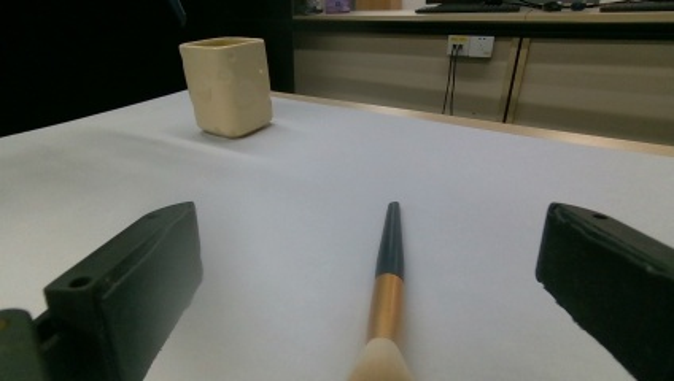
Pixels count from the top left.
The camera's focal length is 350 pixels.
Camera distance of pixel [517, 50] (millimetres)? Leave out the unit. 1271
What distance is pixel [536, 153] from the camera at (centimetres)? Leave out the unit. 36.1
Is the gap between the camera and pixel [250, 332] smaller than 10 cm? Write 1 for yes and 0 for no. 0
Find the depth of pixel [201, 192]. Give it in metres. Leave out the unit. 0.314
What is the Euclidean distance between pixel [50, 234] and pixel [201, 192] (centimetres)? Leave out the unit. 11.4
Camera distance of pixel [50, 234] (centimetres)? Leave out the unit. 26.5
